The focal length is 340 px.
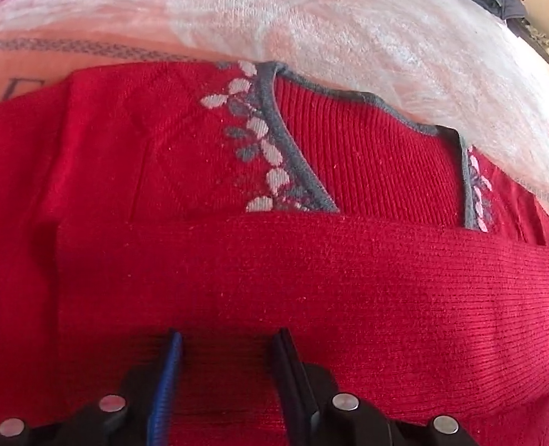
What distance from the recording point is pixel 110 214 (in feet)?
0.406

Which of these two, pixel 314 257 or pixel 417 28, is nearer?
pixel 314 257

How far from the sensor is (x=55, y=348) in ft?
0.308

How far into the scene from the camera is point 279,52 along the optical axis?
21.6cm

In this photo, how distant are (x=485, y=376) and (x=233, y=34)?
0.259 meters

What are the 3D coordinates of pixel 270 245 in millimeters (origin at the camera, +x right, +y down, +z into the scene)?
(-1, 9, 133)

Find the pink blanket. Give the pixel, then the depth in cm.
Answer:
[282, 11], 25.4 cm

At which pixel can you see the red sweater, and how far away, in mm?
(338, 273), 135 mm

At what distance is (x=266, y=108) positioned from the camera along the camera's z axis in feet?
0.571

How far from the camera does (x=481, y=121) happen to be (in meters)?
0.293

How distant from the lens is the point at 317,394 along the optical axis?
0.269 feet

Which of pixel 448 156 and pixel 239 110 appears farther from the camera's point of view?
pixel 448 156

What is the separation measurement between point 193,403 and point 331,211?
10.0cm

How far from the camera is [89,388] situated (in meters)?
0.092

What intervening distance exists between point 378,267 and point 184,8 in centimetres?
22.6

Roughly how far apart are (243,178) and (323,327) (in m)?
0.072

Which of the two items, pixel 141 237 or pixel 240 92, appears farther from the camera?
pixel 240 92

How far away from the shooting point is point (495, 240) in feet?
0.609

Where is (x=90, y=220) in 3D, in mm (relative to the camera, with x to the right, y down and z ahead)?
(-70, -2, 117)
